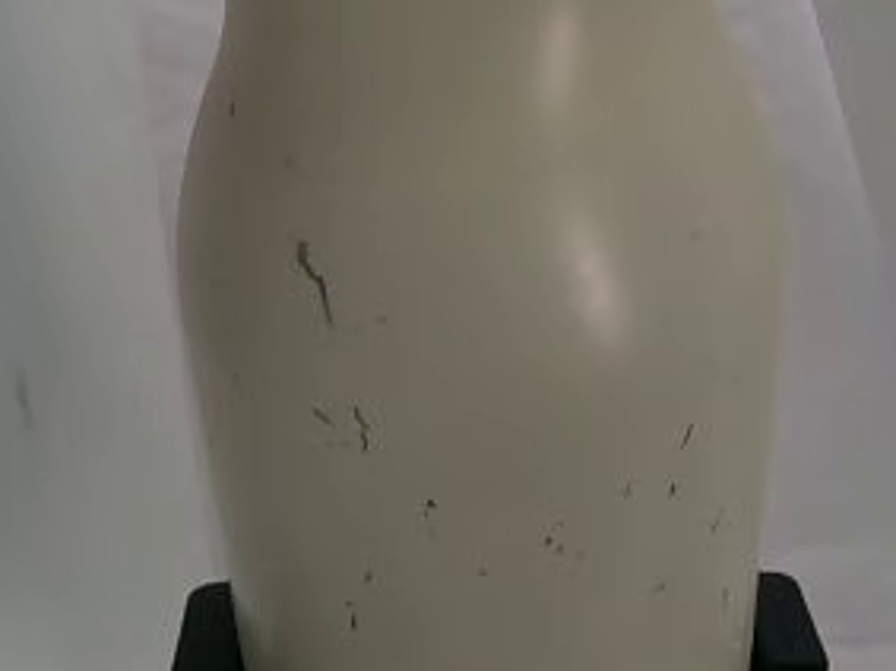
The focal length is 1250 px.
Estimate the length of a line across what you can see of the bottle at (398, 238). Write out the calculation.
Real span ≈ 6.5 cm
Edges: (180, 245), (775, 226)
Span in the image = √((775 - 180)² + (245 - 226)²) = 595 px
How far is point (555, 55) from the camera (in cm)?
11.7
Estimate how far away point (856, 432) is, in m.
0.538
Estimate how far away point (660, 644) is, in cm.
14.4
